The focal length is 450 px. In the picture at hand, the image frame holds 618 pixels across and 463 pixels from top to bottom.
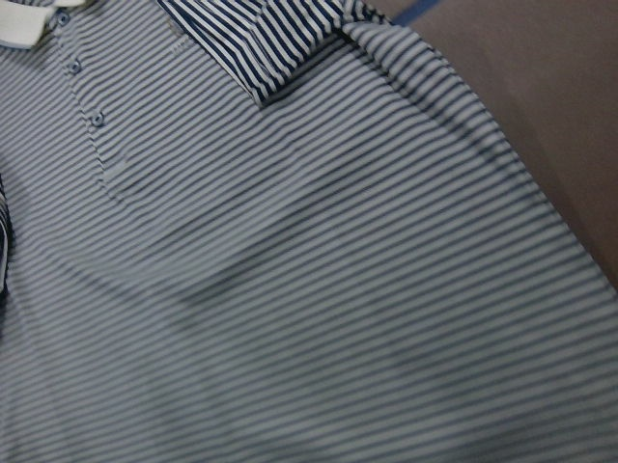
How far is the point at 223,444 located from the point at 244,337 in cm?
7.0

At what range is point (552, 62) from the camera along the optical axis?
230 mm

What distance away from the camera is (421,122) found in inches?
9.97

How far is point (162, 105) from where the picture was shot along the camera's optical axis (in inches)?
12.86

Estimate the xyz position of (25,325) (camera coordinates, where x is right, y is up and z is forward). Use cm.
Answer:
(-23.2, -7.8, 36.3)

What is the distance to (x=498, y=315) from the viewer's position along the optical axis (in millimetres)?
231

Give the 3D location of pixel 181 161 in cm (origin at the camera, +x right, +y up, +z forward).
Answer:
(-9.2, 4.9, 31.6)

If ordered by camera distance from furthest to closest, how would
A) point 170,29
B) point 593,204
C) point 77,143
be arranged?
point 77,143 → point 170,29 → point 593,204

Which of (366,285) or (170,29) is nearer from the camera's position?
(366,285)

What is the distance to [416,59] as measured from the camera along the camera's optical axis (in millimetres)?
255

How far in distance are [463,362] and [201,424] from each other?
6.84 inches

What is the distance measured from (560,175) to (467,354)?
103 millimetres

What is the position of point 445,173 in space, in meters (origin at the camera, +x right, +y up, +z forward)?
(0.075, 0.031, 0.246)

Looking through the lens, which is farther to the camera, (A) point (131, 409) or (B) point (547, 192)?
(A) point (131, 409)

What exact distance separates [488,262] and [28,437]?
37.2 cm

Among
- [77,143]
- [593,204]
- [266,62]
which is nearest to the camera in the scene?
[593,204]

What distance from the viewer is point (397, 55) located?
0.846 ft

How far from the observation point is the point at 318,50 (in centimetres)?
27.9

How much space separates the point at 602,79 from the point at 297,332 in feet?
0.691

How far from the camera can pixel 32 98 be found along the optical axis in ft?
1.252

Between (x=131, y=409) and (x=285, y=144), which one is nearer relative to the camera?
(x=285, y=144)

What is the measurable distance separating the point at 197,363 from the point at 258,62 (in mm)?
201

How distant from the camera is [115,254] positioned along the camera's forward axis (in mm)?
333
